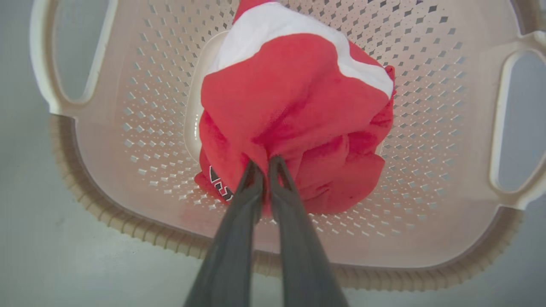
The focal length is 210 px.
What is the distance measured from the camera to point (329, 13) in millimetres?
216

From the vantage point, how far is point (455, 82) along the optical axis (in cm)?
17.8

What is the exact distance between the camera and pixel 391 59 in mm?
228

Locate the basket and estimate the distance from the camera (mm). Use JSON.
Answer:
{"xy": [427, 230], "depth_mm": 161}

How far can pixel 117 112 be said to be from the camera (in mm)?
170

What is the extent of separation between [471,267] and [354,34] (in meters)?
0.228

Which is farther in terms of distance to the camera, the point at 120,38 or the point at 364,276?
the point at 120,38

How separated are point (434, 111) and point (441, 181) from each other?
0.227 ft

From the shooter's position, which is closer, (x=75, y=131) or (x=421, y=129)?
(x=75, y=131)

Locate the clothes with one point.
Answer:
[294, 94]

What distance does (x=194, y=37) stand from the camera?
231mm

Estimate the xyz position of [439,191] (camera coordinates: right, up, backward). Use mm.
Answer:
(145, -39, -175)

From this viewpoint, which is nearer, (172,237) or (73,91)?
(172,237)

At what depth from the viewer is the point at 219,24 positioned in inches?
9.51

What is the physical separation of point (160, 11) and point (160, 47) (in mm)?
32

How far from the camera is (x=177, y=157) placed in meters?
0.224

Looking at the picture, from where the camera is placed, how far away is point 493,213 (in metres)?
0.132

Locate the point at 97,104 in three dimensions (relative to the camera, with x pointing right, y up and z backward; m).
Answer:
(-0.131, 0.032, -0.152)
